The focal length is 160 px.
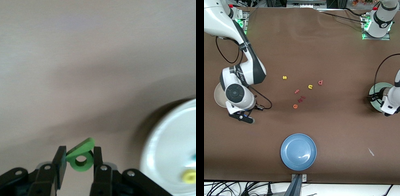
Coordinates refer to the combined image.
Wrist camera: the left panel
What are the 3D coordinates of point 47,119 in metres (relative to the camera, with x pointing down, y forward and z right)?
(0.031, 0.222, -0.072)

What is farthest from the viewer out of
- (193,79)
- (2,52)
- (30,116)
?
(193,79)

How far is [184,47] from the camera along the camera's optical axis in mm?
230

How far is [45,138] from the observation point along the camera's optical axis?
8.96 inches

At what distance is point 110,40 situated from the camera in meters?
0.21

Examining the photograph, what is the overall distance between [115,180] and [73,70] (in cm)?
14.7

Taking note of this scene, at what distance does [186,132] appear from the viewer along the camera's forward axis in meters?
0.26

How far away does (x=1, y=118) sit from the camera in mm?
212

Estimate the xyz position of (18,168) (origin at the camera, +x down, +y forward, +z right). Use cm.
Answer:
(5.1, 11.1, -5.8)

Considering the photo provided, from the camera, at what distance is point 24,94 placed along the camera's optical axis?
0.21 m

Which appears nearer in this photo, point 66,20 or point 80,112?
point 66,20

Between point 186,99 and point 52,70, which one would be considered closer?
point 52,70

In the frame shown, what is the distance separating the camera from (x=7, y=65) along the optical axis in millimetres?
199

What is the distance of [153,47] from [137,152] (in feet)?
0.53

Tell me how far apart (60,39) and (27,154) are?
6.77 inches

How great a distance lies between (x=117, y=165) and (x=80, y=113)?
10.9 cm

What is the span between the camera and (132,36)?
21.5cm
